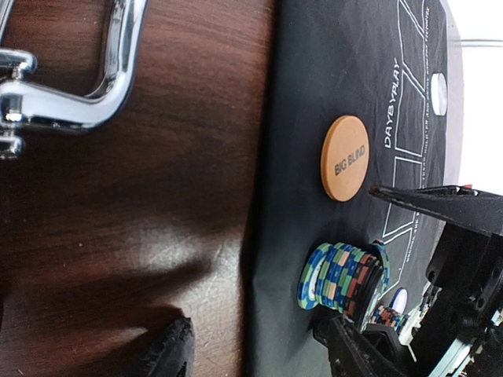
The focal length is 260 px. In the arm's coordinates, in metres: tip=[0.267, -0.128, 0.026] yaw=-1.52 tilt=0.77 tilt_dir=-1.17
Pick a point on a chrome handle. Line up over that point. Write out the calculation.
Chrome handle: at (72, 113)
Spot straight below the gripper: (229, 308)
Gap right in the picture ≈ -0.052 m
Gap up in the picture ≈ 0.079 m
Picture right, in the arm's axes = (cos(yaw), sin(yaw)) = (cos(-1.52), sin(-1.52)) = (0.051, -0.999)
Picture up, in the arm's axes = (-sin(yaw), cos(yaw)) = (0.999, 0.051)
Move = gap right × picture right + gap up × picture up = -0.052 × (0.051, -0.999) + 0.079 × (0.999, 0.051) = (0.076, 0.056) m
Goal = tip + move = (0.267, -0.128) + (0.076, 0.056) = (0.343, -0.072) m
Distance to move = √(0.076² + 0.056²) = 0.094 m
Lined up to begin with (within 0.02 m)? 0.094 ≥ 0.02, so no
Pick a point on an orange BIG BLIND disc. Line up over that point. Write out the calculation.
Orange BIG BLIND disc: at (346, 149)
Spot straight below the gripper: (229, 308)
Gap right in the picture ≈ 0.074 m
Gap up in the picture ≈ 0.067 m
Picture right, in the arm's axes = (cos(yaw), sin(yaw)) = (cos(-1.52), sin(-1.52)) = (0.051, -0.999)
Picture up, in the arm's axes = (-sin(yaw), cos(yaw)) = (0.999, 0.051)
Move = gap right × picture right + gap up × picture up = 0.074 × (0.051, -0.999) + 0.067 × (0.999, 0.051) = (0.071, -0.071) m
Goal = tip + move = (0.267, -0.128) + (0.071, -0.071) = (0.338, -0.199) m
Distance to move = √(0.071² + (-0.071)²) = 0.100 m
Lined up to begin with (within 0.02 m)? 0.100 ≥ 0.02, so no
